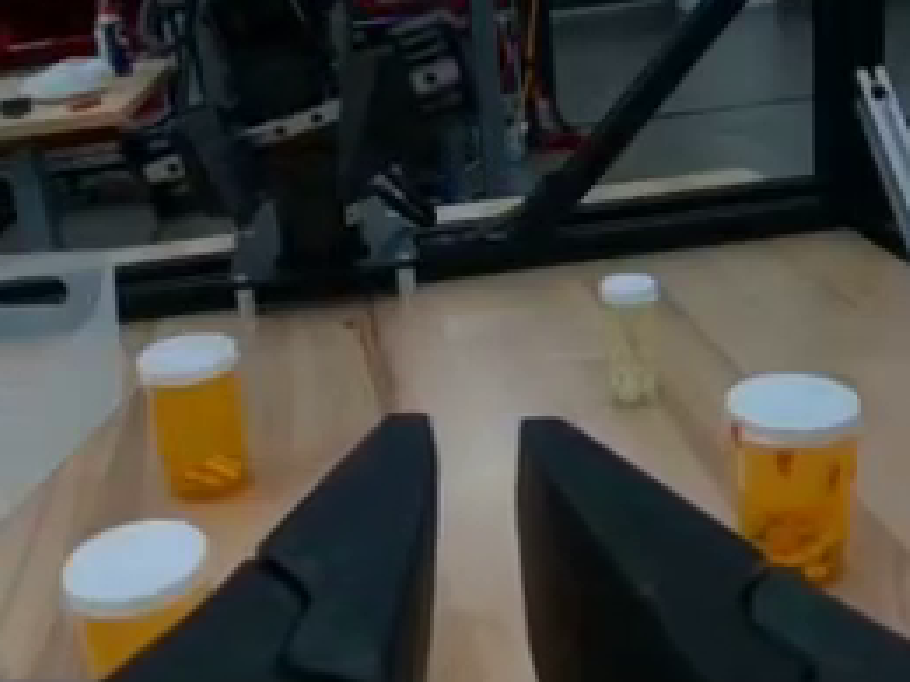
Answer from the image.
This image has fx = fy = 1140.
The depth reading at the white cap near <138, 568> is 34.7 centimetres.
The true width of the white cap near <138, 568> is 4.4 centimetres.
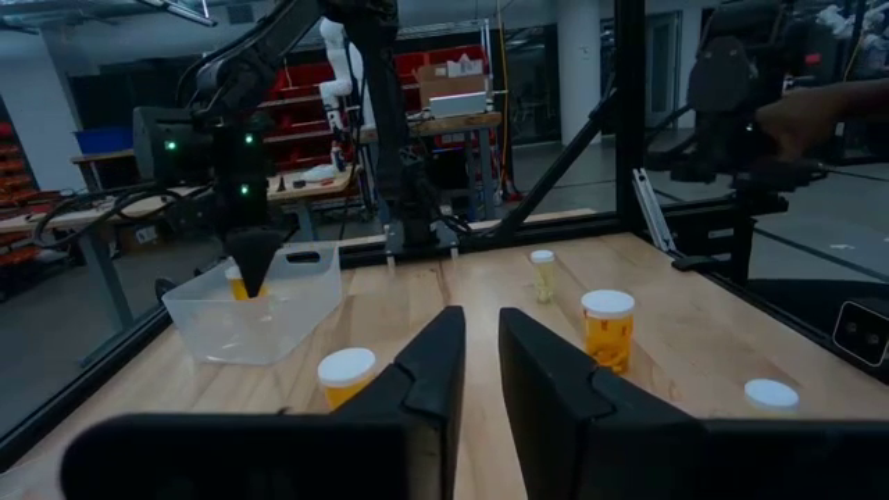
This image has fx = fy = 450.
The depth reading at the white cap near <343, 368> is 34.6 centimetres.
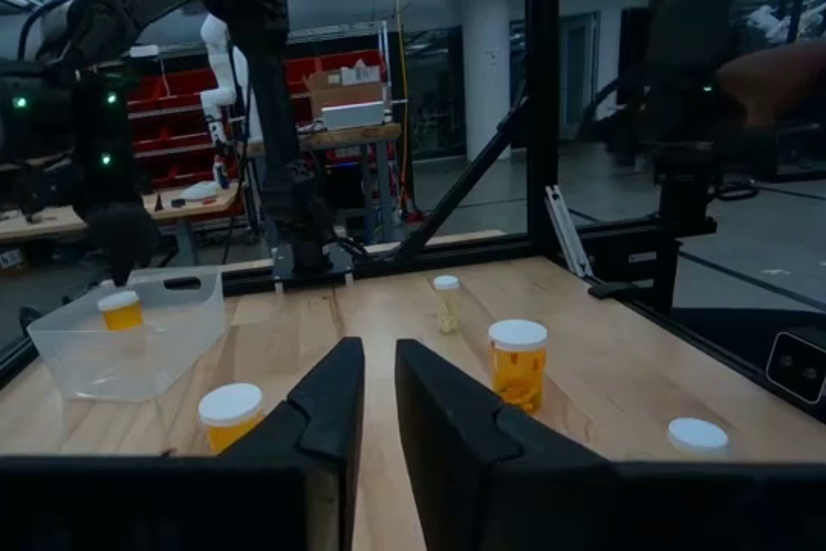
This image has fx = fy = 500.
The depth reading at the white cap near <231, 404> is 34.7 centimetres.
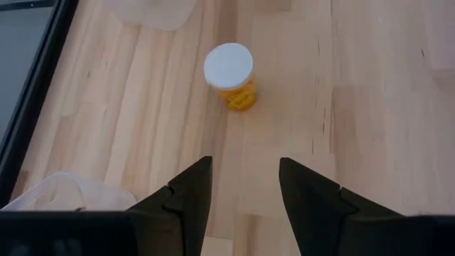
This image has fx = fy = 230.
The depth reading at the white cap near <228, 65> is 20.6 centimetres.
